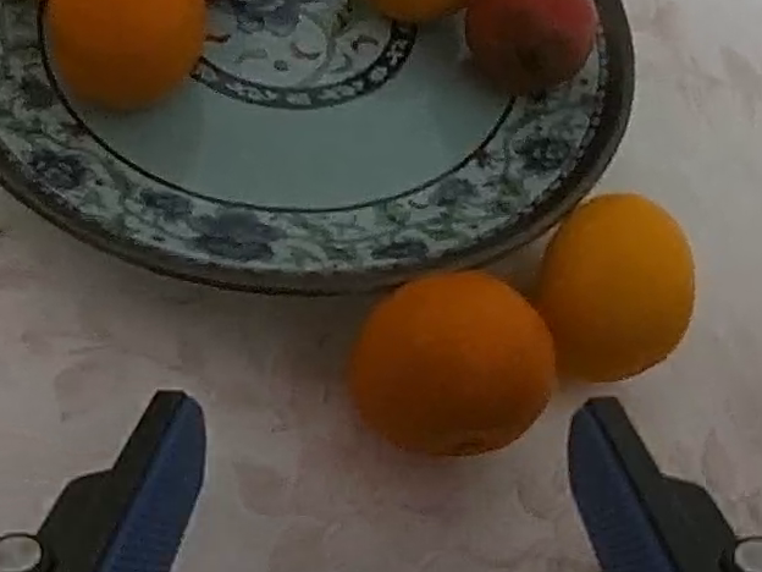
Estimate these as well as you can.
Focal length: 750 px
> Going by the picture alone, is the blue patterned plate at column 335, row 149 up or down from the orange at column 449, row 359? One word.
Up.
> Fingers open to 8 cm. Is the orange at column 449, row 359 too wide for them?
No.
